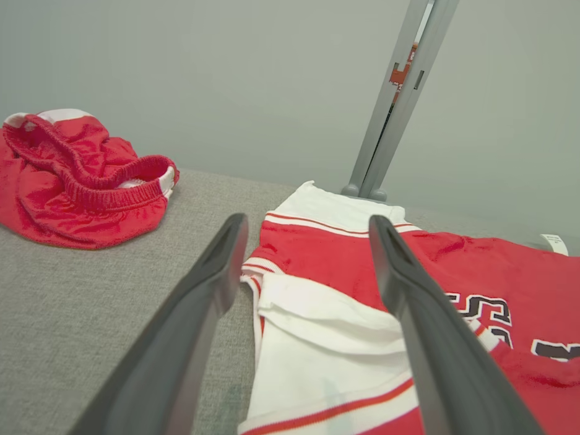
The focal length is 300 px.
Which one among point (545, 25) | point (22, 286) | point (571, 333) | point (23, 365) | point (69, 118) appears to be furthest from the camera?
point (545, 25)

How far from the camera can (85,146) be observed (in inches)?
10.95

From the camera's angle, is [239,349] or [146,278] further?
[146,278]

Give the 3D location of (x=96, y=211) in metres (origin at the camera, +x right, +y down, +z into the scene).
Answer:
(-0.145, -0.004, 0.228)

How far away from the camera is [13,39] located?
19.87 inches

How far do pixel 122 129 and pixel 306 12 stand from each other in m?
0.413

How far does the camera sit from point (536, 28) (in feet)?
1.609

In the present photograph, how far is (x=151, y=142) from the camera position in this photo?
0.617 m

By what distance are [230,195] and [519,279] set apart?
29.2 cm

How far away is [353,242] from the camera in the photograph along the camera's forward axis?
0.265 m

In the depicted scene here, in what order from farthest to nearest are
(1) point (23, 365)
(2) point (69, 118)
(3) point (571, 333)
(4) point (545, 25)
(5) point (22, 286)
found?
(4) point (545, 25) → (2) point (69, 118) → (3) point (571, 333) → (5) point (22, 286) → (1) point (23, 365)

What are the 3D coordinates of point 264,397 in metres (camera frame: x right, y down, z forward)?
(-0.013, 0.092, 0.156)

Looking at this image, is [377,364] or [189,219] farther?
[189,219]

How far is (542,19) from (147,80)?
0.710 m

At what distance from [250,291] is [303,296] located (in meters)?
0.041

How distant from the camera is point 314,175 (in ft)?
2.166

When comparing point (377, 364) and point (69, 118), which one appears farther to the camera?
point (69, 118)

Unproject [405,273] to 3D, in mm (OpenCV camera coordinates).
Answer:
(30, 14, 77)

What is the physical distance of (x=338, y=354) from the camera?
0.170 metres

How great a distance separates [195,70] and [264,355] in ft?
1.725

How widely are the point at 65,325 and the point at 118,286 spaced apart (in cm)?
3.4

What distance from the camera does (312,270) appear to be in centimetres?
22.9

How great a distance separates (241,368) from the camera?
16.7 centimetres
